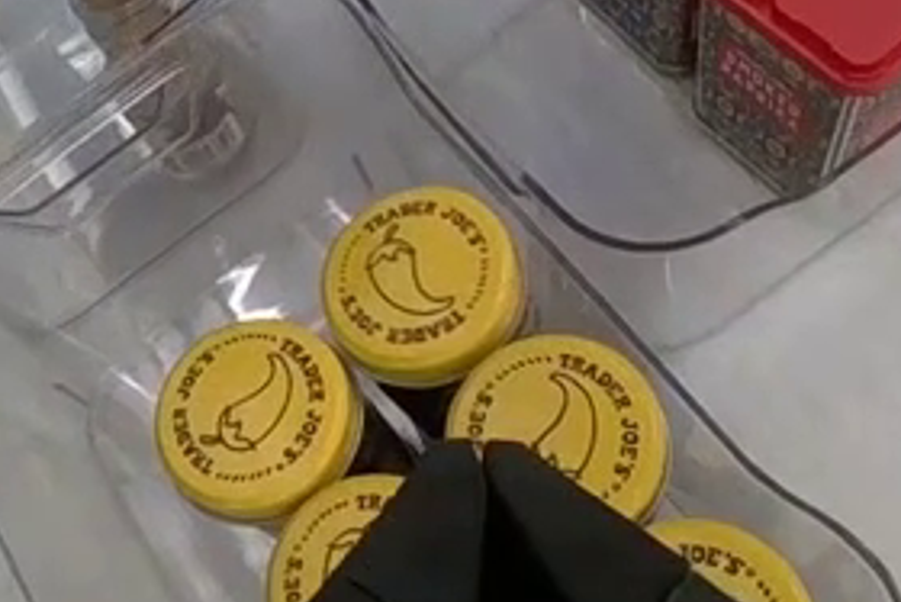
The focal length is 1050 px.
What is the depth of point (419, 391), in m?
0.261
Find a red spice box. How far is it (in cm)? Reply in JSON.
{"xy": [838, 1], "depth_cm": 28.5}
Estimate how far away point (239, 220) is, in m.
0.407
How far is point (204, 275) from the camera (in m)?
0.400
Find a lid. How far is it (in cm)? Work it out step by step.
Position in the image: (423, 288)
Opposite edges: (323, 286), (522, 286)
Size in pixels = 522 - 323 = 199 px
Real size ~ 5.0 cm
Depth = focal length * real size / size in pixels = 1050 * 5.0 / 199 = 26.4 cm
